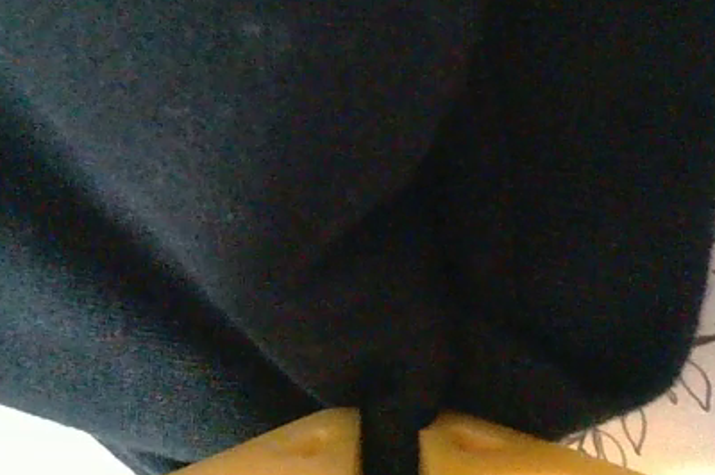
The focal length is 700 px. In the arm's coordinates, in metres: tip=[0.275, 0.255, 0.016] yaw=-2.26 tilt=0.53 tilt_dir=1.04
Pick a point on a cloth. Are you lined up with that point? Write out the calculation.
Cloth: pixel (260, 84)
Where the gripper would land: (391, 438)
Error right in the picture ~ -0.011 m
Error up in the picture ~ 0.051 m
Picture right, in the arm's axes = (cos(yaw), sin(yaw)) = (cos(-2.26), sin(-2.26)) = (-0.636, -0.772)
Picture up, in the arm's axes = (-sin(yaw), cos(yaw)) = (0.772, -0.636)
Move = error right * picture right + error up * picture up = -0.011 * (-0.636, -0.772) + 0.051 * (0.772, -0.636) = (0.046, -0.024) m
Target = tip + move = (0.275, 0.255) + (0.046, -0.024) = (0.321, 0.231) m
Length of the move = sqrt(0.046**2 + (-0.024)**2) = 0.052 m
Lined up (within 0.02 m)? 0.052 >= 0.02, so no
